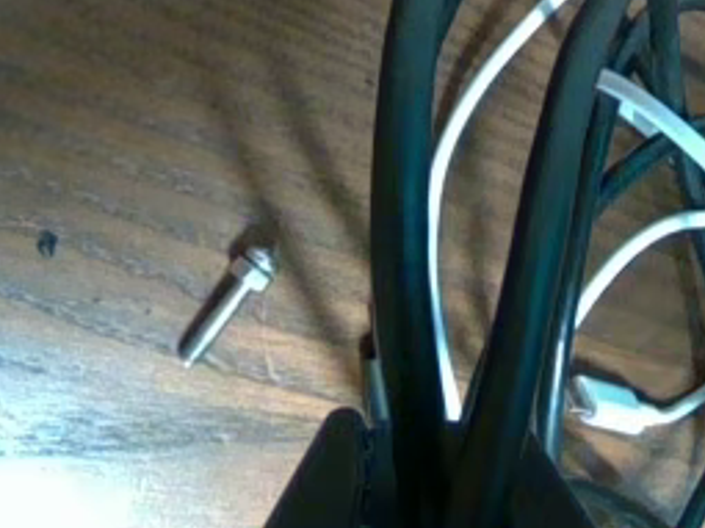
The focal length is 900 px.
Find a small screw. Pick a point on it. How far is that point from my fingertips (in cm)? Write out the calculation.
Where the fingertips would meet: pixel (412, 458), depth ≈ 9.5 cm
Small screw: pixel (252, 266), depth ≈ 14.9 cm
Forward = object depth − fingertip depth = 14.9 − 9.5 = 5.4 cm
Right of the fingertips ≈ -2.7 cm
Down from the fingertips ≈ -1.3 cm
Distance = √(forward² + right² + down²) = √(5.4² + (-2.7)² + (-1.3)²) = 6.2 cm
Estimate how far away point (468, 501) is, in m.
0.07
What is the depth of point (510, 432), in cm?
7.6
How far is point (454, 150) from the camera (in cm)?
17.2
